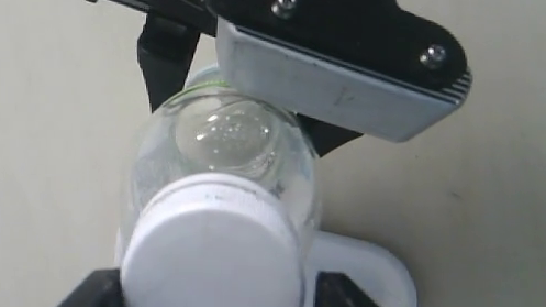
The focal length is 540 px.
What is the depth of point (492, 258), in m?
0.294
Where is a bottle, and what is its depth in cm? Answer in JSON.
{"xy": [222, 218], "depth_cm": 10.7}
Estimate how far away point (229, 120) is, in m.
0.169
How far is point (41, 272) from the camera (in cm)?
40.9
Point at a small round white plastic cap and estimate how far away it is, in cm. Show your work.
Position in the image: (212, 276)
Edge pixels: (122, 272), (301, 272)
Size in the image = 301 − 122 = 179 px
True size ≈ 3.6 cm
Distance from the camera = focal length × true size ÷ size in the image = 540 × 3.6 ÷ 179 = 10.9 cm
